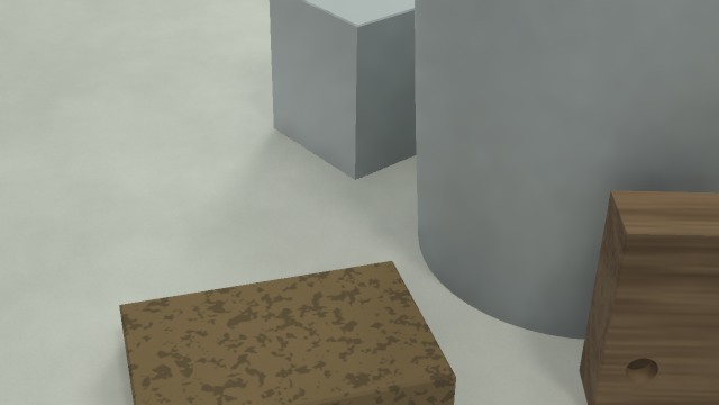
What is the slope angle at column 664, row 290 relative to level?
About 90°.
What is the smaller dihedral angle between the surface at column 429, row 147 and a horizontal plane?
About 87°.
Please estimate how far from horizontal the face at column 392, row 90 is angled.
About 90°.
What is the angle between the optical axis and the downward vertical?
About 58°.
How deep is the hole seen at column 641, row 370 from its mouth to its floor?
About 0.2 inches.
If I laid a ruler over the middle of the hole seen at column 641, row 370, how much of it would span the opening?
About 0.4 inches.
